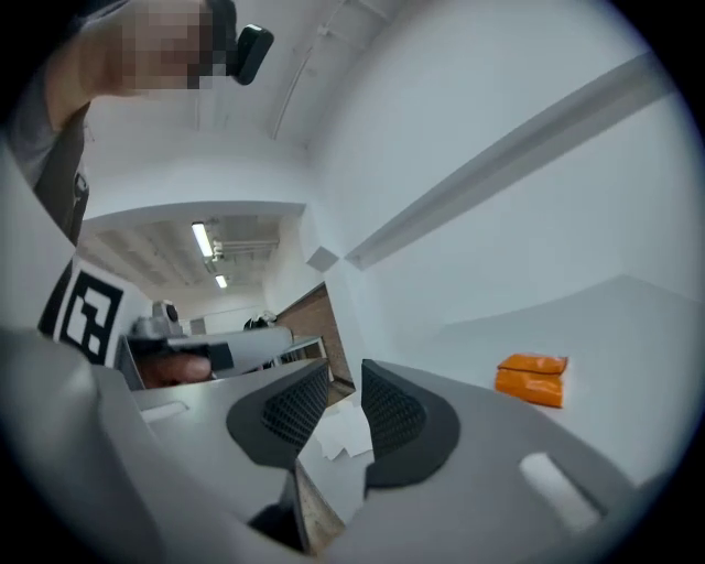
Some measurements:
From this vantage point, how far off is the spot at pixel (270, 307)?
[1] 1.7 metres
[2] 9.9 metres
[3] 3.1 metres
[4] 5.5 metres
4
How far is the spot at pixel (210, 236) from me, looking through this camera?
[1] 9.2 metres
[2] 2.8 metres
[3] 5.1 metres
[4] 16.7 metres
2
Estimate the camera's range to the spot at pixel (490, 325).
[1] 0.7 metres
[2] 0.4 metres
1
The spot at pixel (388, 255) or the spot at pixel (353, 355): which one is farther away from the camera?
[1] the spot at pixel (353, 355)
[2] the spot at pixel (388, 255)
1
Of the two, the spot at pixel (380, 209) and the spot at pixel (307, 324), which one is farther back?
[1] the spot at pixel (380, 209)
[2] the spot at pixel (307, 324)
2
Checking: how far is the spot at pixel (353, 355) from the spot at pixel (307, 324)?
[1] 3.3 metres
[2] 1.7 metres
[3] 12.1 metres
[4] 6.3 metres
2
